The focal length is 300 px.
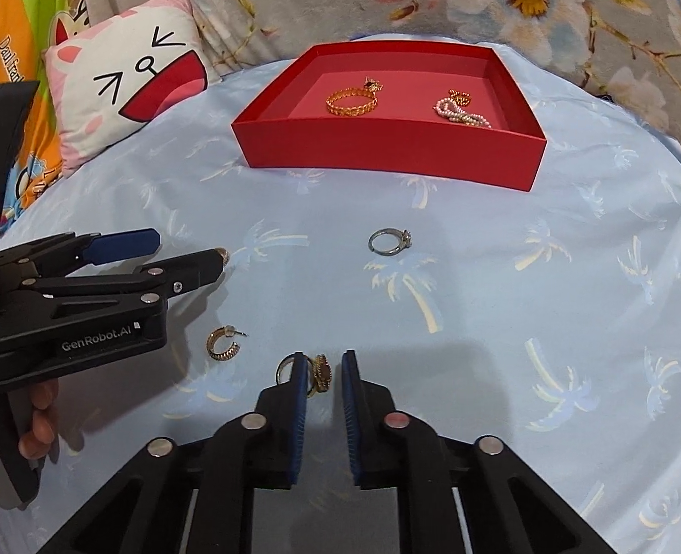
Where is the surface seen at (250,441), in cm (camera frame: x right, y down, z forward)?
(-2.2, 4.2, 6.7)

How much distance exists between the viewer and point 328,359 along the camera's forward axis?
13.2 cm

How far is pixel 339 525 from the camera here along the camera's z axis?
3.37 inches

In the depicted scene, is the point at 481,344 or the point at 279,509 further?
the point at 481,344

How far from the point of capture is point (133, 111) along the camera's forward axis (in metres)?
0.402

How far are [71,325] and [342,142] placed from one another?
0.202m

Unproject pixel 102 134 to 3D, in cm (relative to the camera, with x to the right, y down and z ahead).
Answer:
(-43.2, -26.9, 38.9)

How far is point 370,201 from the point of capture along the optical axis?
202mm

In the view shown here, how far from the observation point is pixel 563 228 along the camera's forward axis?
170 mm

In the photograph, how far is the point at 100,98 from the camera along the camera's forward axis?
1.157 feet

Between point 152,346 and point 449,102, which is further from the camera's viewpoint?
point 449,102

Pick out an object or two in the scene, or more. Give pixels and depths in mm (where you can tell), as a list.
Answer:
- gold bangle (351, 101)
- pearl bracelet (460, 112)
- thin ring (286, 367)
- gold hoop earring (221, 343)
- red tray (388, 152): 208 mm
- cat-face pillow (127, 82): 369 mm

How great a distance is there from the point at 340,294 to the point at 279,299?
0.032 meters

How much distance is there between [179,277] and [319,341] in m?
0.071

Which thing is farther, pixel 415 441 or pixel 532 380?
pixel 532 380

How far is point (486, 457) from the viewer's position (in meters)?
0.061

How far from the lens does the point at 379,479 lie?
0.209 feet

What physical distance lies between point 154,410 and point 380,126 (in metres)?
0.218
